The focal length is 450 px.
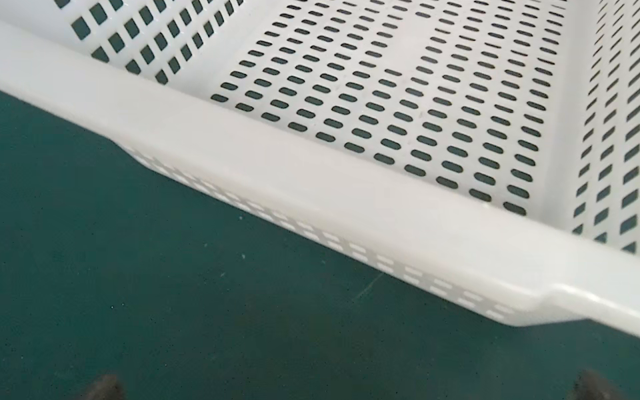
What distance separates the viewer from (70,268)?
196 millimetres

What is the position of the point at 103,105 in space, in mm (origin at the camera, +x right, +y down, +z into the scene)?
(-49, -20, 103)

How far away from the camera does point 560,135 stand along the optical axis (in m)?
0.217

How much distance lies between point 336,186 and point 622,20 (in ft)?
0.704

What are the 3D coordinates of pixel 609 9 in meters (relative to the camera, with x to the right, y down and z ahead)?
(0.166, -0.102, 0.238)

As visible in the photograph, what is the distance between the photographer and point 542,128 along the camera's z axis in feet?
0.730

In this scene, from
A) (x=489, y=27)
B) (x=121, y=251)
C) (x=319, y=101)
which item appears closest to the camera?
(x=121, y=251)

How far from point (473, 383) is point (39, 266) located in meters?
0.178

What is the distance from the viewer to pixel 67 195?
0.707ft

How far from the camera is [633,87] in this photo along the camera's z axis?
177mm

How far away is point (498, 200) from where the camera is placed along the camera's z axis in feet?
0.661

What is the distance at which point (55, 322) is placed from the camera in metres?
0.185

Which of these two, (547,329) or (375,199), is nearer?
(375,199)

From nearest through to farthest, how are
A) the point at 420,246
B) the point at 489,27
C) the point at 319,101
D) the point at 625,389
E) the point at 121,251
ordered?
1. the point at 420,246
2. the point at 625,389
3. the point at 121,251
4. the point at 319,101
5. the point at 489,27

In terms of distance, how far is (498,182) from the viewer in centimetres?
20.6

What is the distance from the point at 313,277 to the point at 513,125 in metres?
0.125

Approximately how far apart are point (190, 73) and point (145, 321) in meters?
0.117

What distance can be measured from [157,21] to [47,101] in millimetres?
123

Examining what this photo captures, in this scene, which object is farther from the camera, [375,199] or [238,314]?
[238,314]

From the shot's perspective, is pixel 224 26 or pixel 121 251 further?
pixel 224 26

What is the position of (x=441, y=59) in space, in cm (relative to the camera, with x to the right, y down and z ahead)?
(7.1, -7.8, 25.2)

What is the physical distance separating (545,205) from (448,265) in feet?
0.459

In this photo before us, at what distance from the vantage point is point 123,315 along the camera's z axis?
185mm
